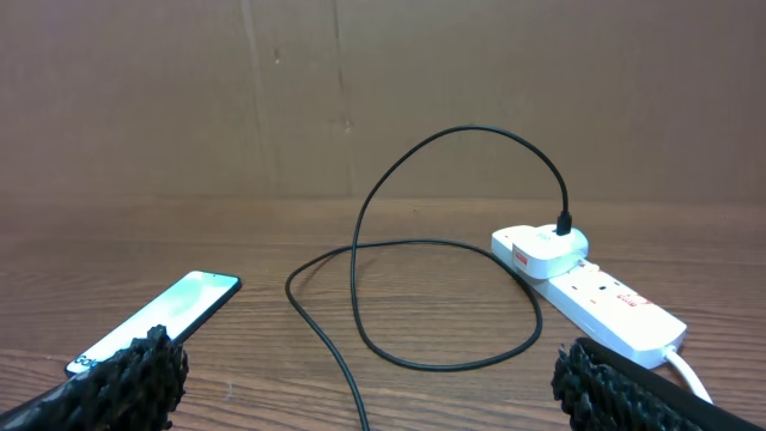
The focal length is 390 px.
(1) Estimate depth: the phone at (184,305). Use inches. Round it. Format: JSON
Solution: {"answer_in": 16}
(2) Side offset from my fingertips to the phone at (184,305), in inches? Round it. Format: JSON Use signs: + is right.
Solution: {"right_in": -8}
